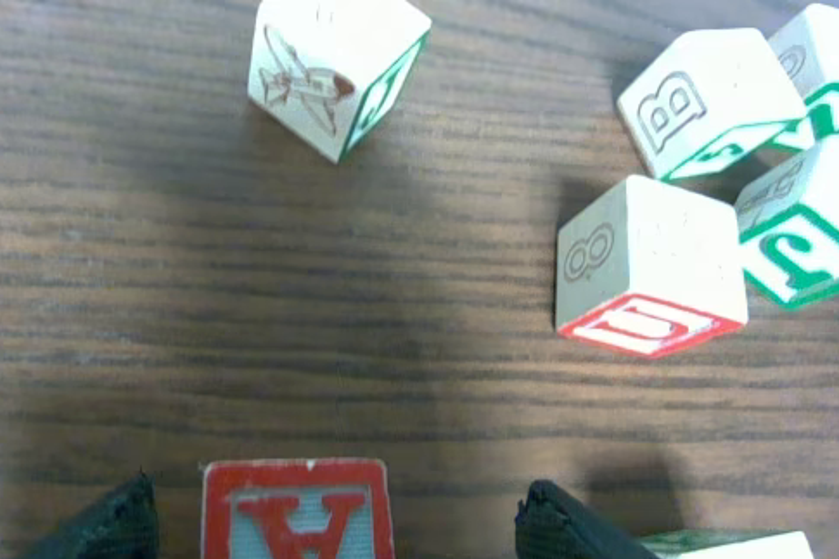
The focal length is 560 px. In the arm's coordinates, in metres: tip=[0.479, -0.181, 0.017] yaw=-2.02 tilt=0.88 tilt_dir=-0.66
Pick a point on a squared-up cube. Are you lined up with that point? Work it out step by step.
Squared-up cube: at (653, 291)
Going straight down, the gripper lands at: (307, 517)
Gap right in the image ≈ 0.067 m
Gap up in the image ≈ 0.045 m
Image right, in the arm's axes = (cos(yaw), sin(yaw)) = (cos(-2.02), sin(-2.02)) = (-0.434, -0.901)
Image up, in the arm's axes = (-sin(yaw), cos(yaw)) = (0.901, -0.434)
Move = gap right × image right + gap up × image up = 0.067 × (-0.434, -0.901) + 0.045 × (0.901, -0.434) = (0.011, -0.080) m
Target = tip + move = (0.479, -0.181) + (0.011, -0.080) = (0.490, -0.261) m
Length of the move = √(0.011² + (-0.080)²) = 0.081 m
Lined up (within 0.02 m)? 0.081 ≥ 0.02, so no
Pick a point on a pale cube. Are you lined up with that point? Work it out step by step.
Pale cube: at (813, 210)
Going straight down, the gripper lands at: (307, 517)
Gap right in the image ≈ 0.123 m
Gap up in the image ≈ 0.075 m
Image right, in the arm's axes = (cos(yaw), sin(yaw)) = (cos(-2.02), sin(-2.02)) = (-0.434, -0.901)
Image up, in the arm's axes = (-sin(yaw), cos(yaw)) = (0.901, -0.434)
Move = gap right × image right + gap up × image up = 0.123 × (-0.434, -0.901) + 0.075 × (0.901, -0.434) = (0.014, -0.143) m
Target = tip + move = (0.479, -0.181) + (0.014, -0.143) = (0.493, -0.324) m
Length of the move = √(0.014² + (-0.143)²) = 0.144 m
Lined up (within 0.02 m)? 0.144 ≥ 0.02, so no
